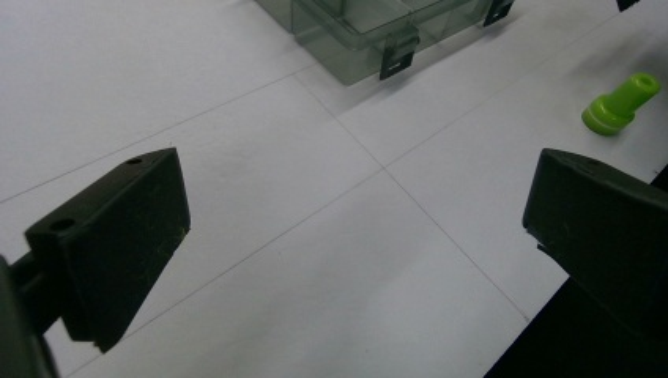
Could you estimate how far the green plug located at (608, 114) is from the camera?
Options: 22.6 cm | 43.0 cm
22.6 cm
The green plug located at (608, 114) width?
2.0 cm
